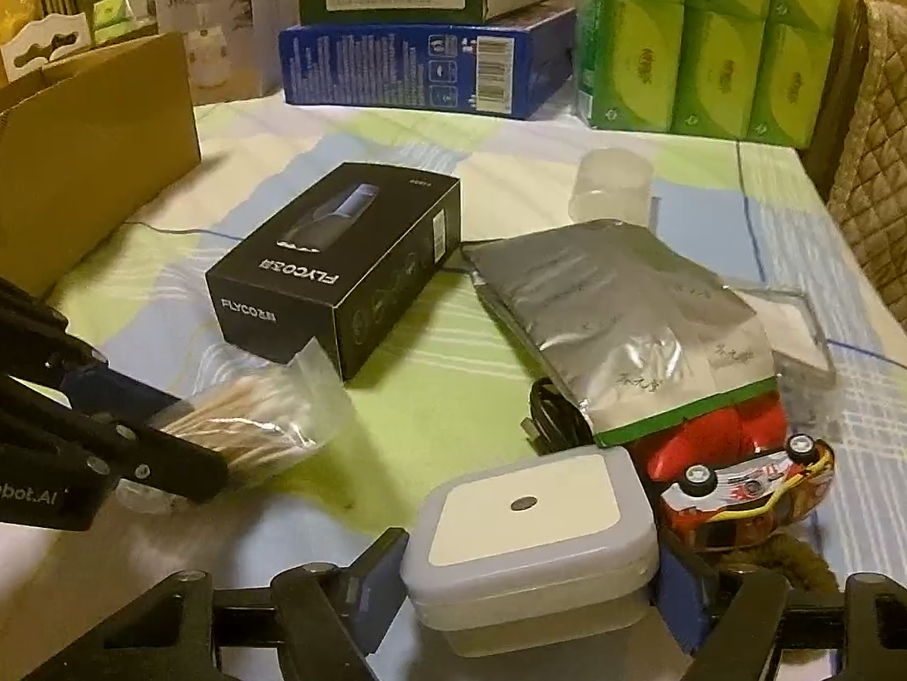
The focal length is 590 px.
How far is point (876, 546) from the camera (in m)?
0.204
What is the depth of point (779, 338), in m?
0.246
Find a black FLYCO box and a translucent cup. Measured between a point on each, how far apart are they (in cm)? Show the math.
Black FLYCO box: pixel (342, 266), depth ≈ 24.6 cm
Translucent cup: pixel (609, 180), depth ≈ 38.2 cm
Gap across the image ≈ 16.6 cm
Depth gap = 38.2 − 24.6 = 13.6 cm
Distance = √(gap across the image² + depth gap²) = √(16.6² + 13.6²) = 21.5 cm
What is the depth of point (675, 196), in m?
0.406
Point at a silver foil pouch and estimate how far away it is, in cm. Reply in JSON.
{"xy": [624, 321], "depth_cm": 20.7}
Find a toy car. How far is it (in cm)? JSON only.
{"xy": [750, 494], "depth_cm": 17.7}
